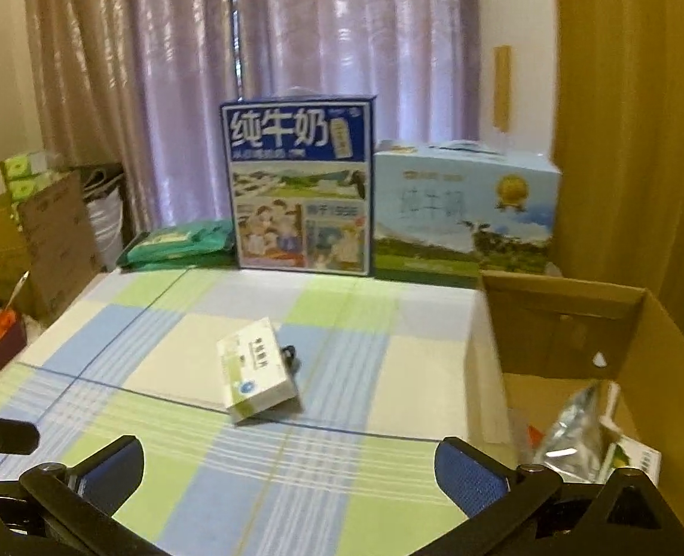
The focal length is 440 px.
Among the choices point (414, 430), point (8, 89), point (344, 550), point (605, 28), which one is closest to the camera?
point (344, 550)

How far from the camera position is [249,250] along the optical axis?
2.372 ft

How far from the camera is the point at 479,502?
97mm

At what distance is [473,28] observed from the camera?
50.69 inches

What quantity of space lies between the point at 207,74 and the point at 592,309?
4.897 ft

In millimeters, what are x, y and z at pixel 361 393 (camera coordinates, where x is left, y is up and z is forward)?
(-22, -125, 477)

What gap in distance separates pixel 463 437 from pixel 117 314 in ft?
1.682

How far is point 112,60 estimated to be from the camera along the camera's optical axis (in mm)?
1460

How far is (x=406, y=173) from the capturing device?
24.55 inches

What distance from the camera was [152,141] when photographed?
63.58 inches

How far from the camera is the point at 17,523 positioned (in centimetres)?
6.1

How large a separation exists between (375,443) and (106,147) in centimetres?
177.6

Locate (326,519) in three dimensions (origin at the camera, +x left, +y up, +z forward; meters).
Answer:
(0.009, -0.199, 0.333)

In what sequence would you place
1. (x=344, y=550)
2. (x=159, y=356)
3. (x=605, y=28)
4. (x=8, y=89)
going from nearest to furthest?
(x=344, y=550) → (x=159, y=356) → (x=605, y=28) → (x=8, y=89)

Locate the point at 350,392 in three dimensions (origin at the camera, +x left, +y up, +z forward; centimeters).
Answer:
(-1.0, -12.4, 47.9)

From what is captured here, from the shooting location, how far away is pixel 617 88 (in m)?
0.619

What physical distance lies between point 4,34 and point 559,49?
7.043ft

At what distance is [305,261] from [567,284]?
1.347 feet

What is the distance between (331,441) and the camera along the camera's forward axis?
41.4 cm

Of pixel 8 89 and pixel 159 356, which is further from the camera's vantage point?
pixel 8 89

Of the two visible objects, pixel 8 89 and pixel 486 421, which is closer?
pixel 486 421

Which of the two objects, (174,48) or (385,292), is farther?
(174,48)

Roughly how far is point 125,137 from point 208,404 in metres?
1.502
